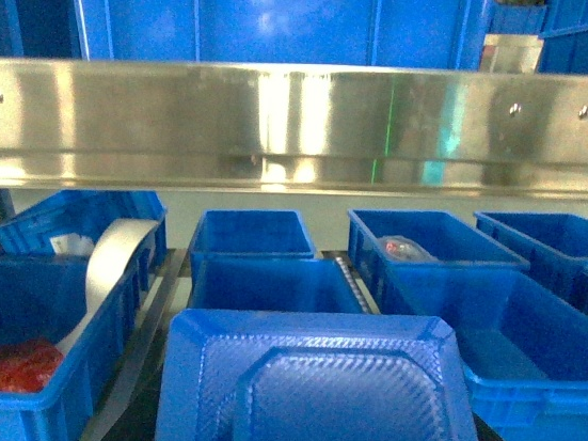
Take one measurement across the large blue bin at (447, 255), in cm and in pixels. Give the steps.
Physical size ≈ 48.3 cm
Edges: (349, 255), (518, 255)
Apparent size = 518 − 349 = 169 px
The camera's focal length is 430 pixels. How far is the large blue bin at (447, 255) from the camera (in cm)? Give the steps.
Depth = focal length × physical size / apparent size = 430 × 48.3 / 169 = 122.9 cm
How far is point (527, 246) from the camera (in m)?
1.202
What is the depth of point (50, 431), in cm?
57.6
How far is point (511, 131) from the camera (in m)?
0.359
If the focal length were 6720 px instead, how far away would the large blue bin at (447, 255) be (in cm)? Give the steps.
Depth = focal length × physical size / apparent size = 6720 × 48.3 / 169 = 1920.6 cm
